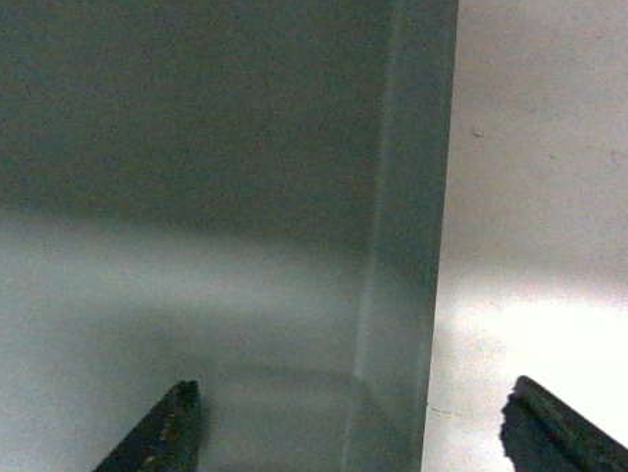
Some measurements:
what is distance between the spot at (482, 468) and the point at (121, 139)
Use centimeters. No need to be exact.

10

The point at (121, 139) is less than 6 cm from camera, true?

No.

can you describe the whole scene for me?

a smooth grey-green surface fills most of the left and middle, with a straight border strip along its right side. to the right is a pale surface with a few small dark marks, brighter towards the bottom. two dark gripper tips show at the bottom, and everything's fairly blurry.

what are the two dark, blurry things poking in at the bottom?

the gripper's fingertips

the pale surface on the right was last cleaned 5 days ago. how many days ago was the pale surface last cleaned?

it was last cleaned 5 days ago.

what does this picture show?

a blurry close-up of a flat grey-green surface with a raised-looking edge next to a pale surface, with two dark gripper tips at the bottom.

